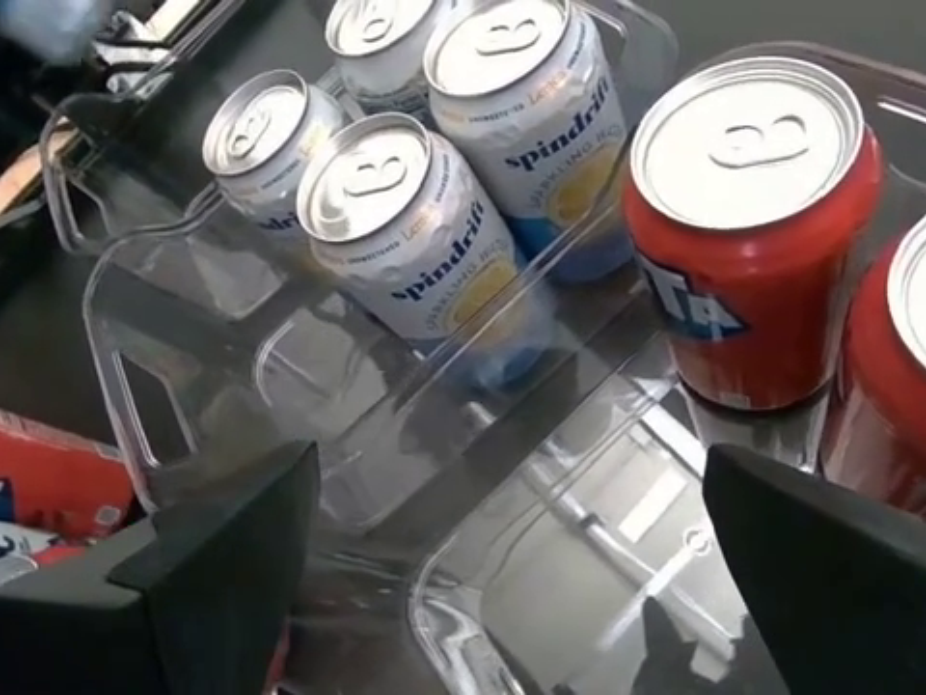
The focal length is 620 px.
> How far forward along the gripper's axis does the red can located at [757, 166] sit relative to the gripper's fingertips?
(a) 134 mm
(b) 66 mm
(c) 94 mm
b
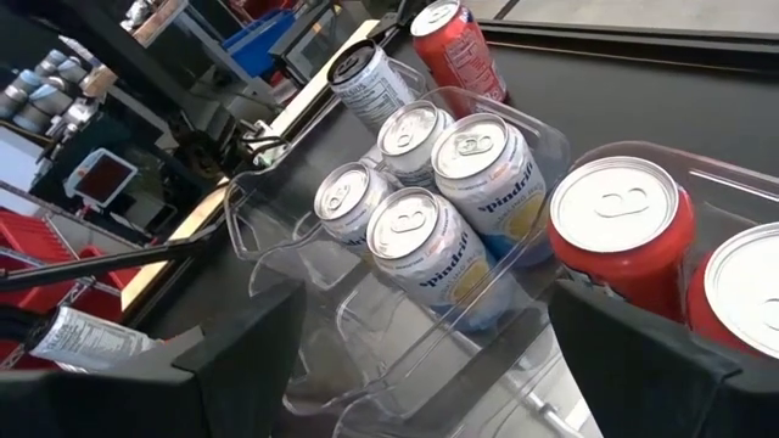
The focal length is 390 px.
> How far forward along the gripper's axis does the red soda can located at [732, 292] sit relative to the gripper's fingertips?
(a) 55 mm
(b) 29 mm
b
